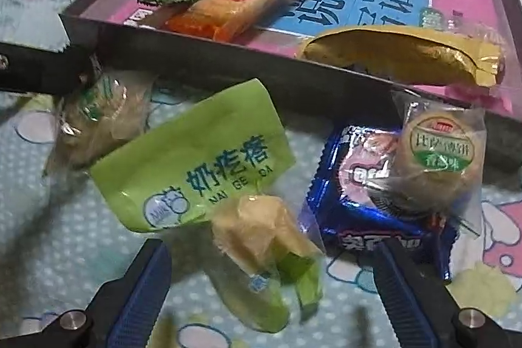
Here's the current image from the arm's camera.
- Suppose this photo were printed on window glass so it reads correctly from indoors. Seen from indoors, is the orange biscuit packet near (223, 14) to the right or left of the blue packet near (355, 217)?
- Left.
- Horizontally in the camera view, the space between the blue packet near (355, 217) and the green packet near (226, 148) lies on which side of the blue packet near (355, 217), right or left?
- Left.
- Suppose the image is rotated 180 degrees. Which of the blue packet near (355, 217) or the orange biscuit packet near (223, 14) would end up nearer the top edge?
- The blue packet.
